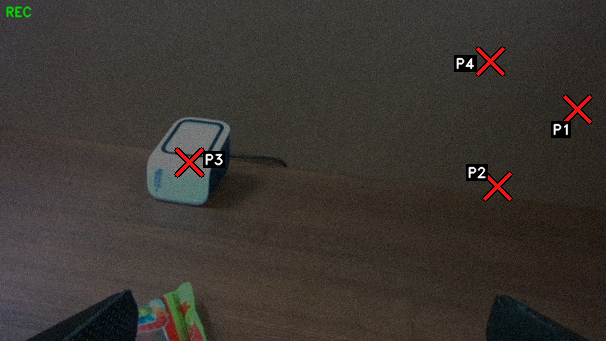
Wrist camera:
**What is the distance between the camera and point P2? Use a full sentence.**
Point P2 lies at roughly 0.588 m from the camera.

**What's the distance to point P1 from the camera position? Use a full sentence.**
The depth at point P1 is 0.519 m.

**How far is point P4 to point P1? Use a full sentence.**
The Euclidean distance from point P4 to point P1 measures 0.148 m.

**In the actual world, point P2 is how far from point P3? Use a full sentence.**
A straight line from point P2 to point P3 would be 0.483 m long.

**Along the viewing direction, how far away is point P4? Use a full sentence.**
The image puts point P4 at a depth of 0.515 m.

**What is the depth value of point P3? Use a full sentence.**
The distance between the camera and point P3 comes out to 0.492 m.

